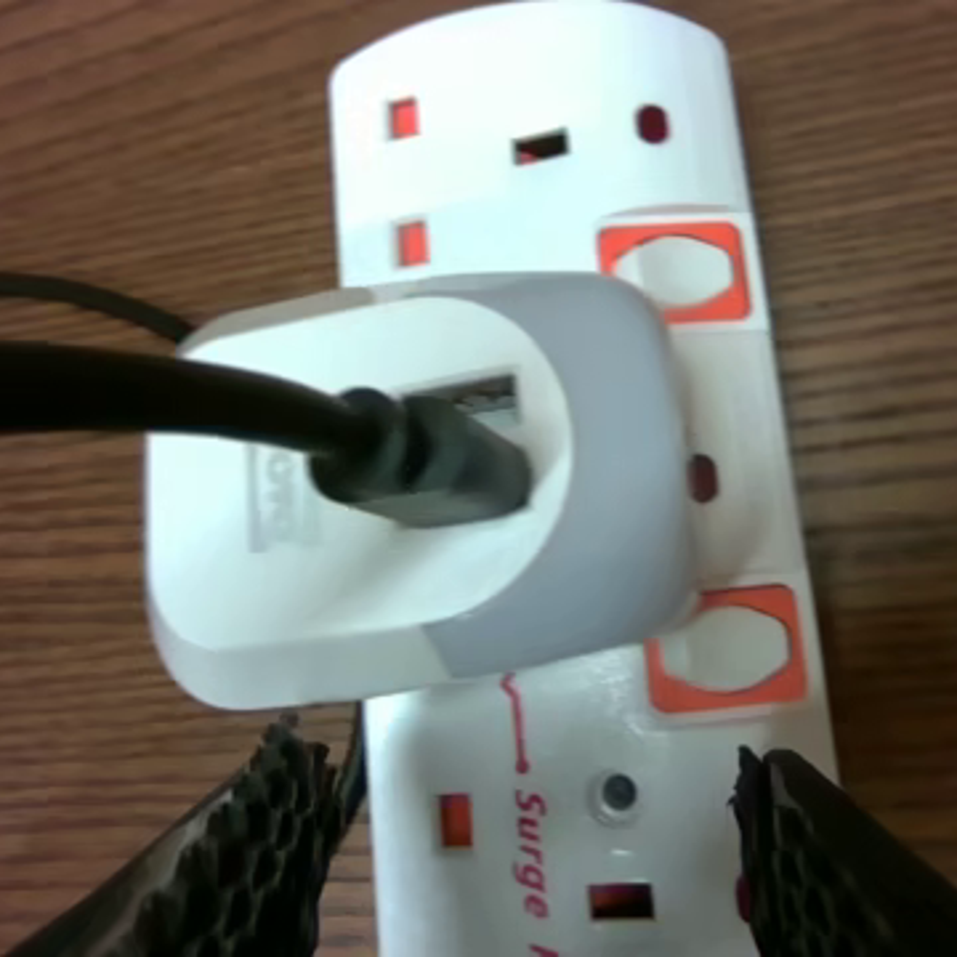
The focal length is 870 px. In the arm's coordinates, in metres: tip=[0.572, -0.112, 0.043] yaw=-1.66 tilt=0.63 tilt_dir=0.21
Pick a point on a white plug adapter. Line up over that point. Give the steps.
White plug adapter: at (338, 604)
Going straight down, the gripper lands at: (584, 760)
Error right in the picture ≈ -0.021 m
Error up in the picture ≈ 0.020 m
Picture right, in the arm's axes = (cos(yaw), sin(yaw)) = (cos(-1.66), sin(-1.66)) = (-0.089, -0.996)
Picture up, in the arm's axes = (-sin(yaw), cos(yaw)) = (0.996, -0.089)
Move = error right · picture right + error up · picture up = -0.021 · (-0.089, -0.996) + 0.020 · (0.996, -0.089) = (0.022, 0.019) m
New position = tip + move = (0.572, -0.112) + (0.022, 0.019) = (0.594, -0.093) m
Distance to move = √(0.022² + 0.019²) = 0.029 m
Lined up to begin with (within 0.02 m)? 0.029 ≥ 0.02, so no
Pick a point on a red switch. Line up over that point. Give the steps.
Red switch: at (732, 652)
Going straight down, the gripper lands at: (584, 760)
Error right in the picture ≈ 0.020 m
Error up in the picture ≈ 0.015 m
Picture right, in the arm's axes = (cos(yaw), sin(yaw)) = (cos(-1.66), sin(-1.66)) = (-0.089, -0.996)
Picture up, in the arm's axes = (-sin(yaw), cos(yaw)) = (0.996, -0.089)
Move = error right · picture right + error up · picture up = 0.020 · (-0.089, -0.996) + 0.015 · (0.996, -0.089) = (0.013, -0.021) m
New position = tip + move = (0.572, -0.112) + (0.013, -0.021) = (0.585, -0.133) m
Distance to move = √(0.013² + (-0.021)²) = 0.025 m
Lined up to begin with (within 0.02 m)? 0.025 ≥ 0.02, so no
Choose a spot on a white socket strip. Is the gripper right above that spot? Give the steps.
White socket strip: at (556, 107)
Going straight down, the gripper lands at: (584, 760)
Error right in the picture ≈ -0.004 m
Error up in the picture ≈ 0.097 m
Picture right, in the arm's axes = (cos(yaw), sin(yaw)) = (cos(-1.66), sin(-1.66)) = (-0.089, -0.996)
Picture up, in the arm's axes = (-sin(yaw), cos(yaw)) = (0.996, -0.089)
Move = error right · picture right + error up · picture up = -0.004 · (-0.089, -0.996) + 0.097 · (0.996, -0.089) = (0.097, -0.005) m
New position = tip + move = (0.572, -0.112) + (0.097, -0.005) = (0.669, -0.117) m
Distance to move = √(0.097² + (-0.005)²) = 0.097 m
Lined up (within 0.02 m)? 0.097 ≥ 0.02, so no
